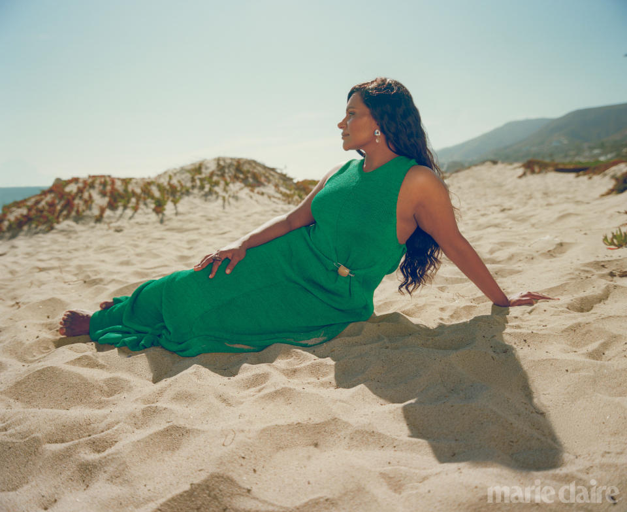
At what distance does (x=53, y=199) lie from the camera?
732 cm

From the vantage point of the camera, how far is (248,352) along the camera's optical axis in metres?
2.27

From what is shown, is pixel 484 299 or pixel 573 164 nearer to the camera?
pixel 484 299

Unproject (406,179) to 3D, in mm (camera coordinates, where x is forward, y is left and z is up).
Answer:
(2152, -517, 424)

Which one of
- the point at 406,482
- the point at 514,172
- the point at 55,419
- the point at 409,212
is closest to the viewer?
the point at 406,482

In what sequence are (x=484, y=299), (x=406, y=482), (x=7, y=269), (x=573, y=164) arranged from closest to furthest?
(x=406, y=482) < (x=484, y=299) < (x=7, y=269) < (x=573, y=164)

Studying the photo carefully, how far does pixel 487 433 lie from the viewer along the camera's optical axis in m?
1.42

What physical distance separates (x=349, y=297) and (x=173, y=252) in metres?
3.11

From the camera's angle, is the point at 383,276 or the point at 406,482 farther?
the point at 383,276

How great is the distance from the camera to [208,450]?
1397mm

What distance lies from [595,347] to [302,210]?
5.85 feet

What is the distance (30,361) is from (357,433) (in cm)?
208

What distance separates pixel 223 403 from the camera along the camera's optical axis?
1720 millimetres

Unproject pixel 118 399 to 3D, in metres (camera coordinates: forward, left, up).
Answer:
(1.84, 0.92, -0.68)

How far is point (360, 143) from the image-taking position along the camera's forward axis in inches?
90.0

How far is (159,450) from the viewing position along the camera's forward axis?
4.74 ft

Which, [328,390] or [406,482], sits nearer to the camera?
[406,482]

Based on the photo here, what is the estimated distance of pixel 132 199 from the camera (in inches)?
304

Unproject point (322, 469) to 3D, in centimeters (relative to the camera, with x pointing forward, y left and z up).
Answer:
(131, -3, -72)

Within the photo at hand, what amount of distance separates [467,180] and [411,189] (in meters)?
12.9

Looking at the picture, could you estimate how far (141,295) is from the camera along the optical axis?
8.13 feet

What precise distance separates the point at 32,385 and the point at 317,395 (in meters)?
1.49

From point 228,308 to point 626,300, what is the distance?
93.3 inches
